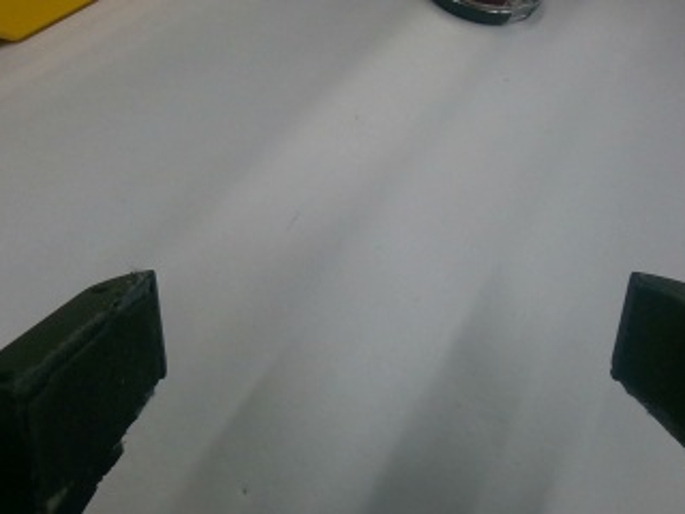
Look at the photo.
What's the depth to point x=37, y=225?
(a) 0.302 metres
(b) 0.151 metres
(b) 0.151 metres
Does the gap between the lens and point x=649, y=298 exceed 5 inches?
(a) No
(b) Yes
(a) No
